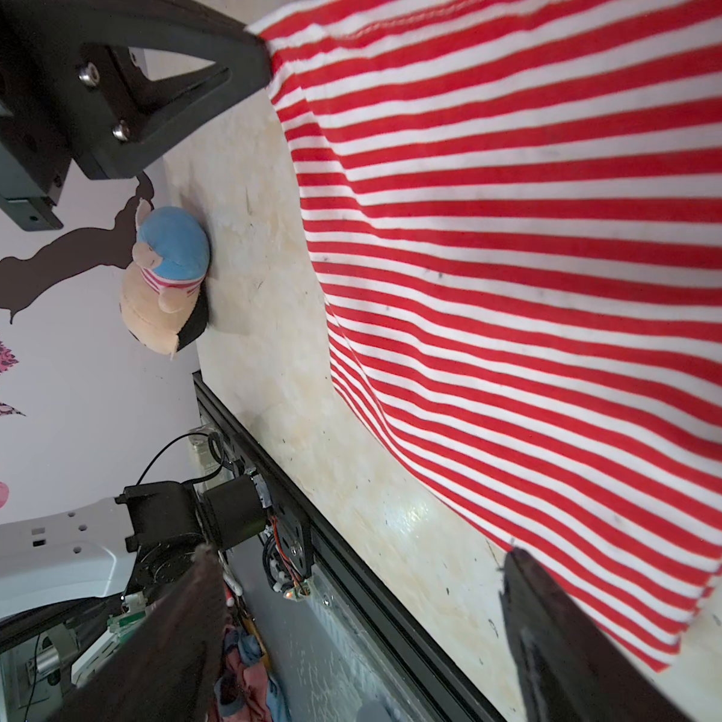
Operator: Which way in the onboard image, up or down, gets the tool pointing at the striped cloth seen at (620,197)?
Robot: Up
Operator: How much lateral travel brings the tool tip in line with the striped cloth seen at (620,197)?
Robot: Right 71 millimetres
Operator: Is the plush toy seen at (163,277) positioned less than 300 millimetres from the arm's fingertips? (yes/no)
Robot: No
